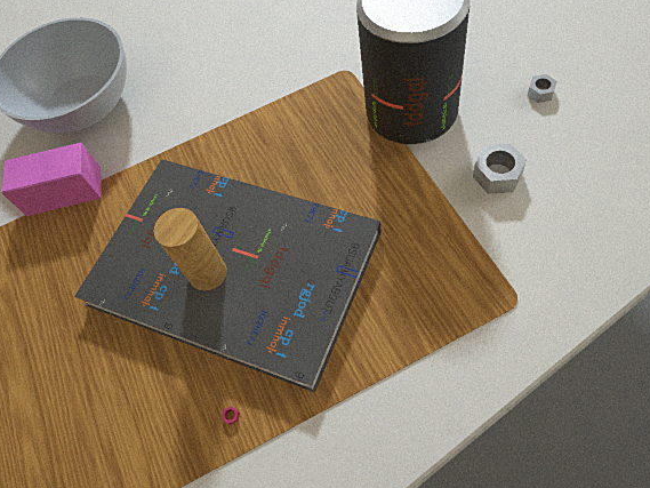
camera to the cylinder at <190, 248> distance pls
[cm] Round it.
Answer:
35 cm
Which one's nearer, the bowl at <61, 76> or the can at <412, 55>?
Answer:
the can
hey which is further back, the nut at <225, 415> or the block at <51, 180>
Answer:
the block
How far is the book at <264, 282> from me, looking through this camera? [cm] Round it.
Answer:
40 cm
